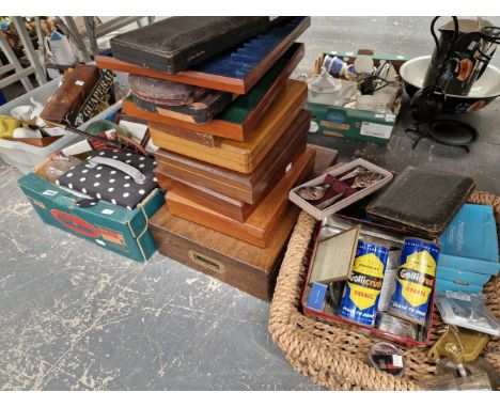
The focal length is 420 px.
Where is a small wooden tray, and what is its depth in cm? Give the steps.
Location: (208, 77)
Opposite edges: (102, 68), (307, 28)
Size in pixels = √((307 - 102)² + (68 - 28)²) = 209 px
Physical size ≈ 34.4 cm
Depth = focal length · physical size / size in pixels = 420 · 34.4 / 209 = 69.1 cm
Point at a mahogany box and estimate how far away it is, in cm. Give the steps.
Location: (254, 141)
Opposite edges: (158, 146), (305, 103)
Size in pixels = √((305 - 158)² + (146 - 103)²) = 153 px
Physical size ≈ 30.6 cm
Depth = focal length · physical size / size in pixels = 420 · 30.6 / 153 = 84.0 cm
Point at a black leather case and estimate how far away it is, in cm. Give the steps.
Location: (184, 40)
Opposite edges: (113, 52), (269, 25)
Size in pixels = √((269 - 113)² + (52 - 25)²) = 158 px
Physical size ≈ 25.5 cm
Depth = focal length · physical size / size in pixels = 420 · 25.5 / 158 = 67.8 cm
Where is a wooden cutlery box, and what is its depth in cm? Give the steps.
Location: (235, 178)
Opposite edges: (160, 184), (305, 150)
Size in pixels = √((305 - 160)² + (184 - 150)²) = 149 px
Physical size ≈ 31.4 cm
Depth = focal length · physical size / size in pixels = 420 · 31.4 / 149 = 88.5 cm
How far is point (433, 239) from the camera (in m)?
0.837
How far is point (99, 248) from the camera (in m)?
1.146
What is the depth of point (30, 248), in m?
1.160
